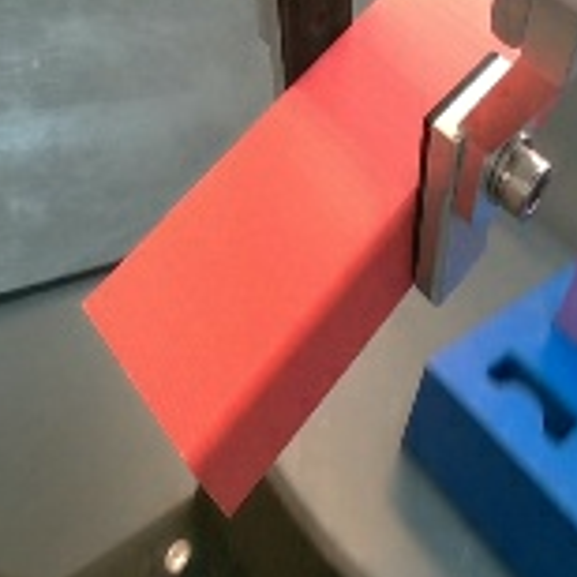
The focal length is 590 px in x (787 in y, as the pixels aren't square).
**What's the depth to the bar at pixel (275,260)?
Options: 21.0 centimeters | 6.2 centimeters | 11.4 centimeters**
11.4 centimeters

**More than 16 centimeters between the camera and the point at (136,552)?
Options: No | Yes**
Yes

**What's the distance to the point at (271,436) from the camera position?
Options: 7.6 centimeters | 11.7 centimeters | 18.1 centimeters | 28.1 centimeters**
11.7 centimeters

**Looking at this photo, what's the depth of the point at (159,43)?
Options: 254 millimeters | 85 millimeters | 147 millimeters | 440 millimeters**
440 millimeters

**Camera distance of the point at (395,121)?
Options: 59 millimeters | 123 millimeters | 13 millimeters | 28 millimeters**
123 millimeters

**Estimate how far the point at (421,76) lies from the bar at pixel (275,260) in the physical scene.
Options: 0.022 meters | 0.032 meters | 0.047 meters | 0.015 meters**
0.047 meters

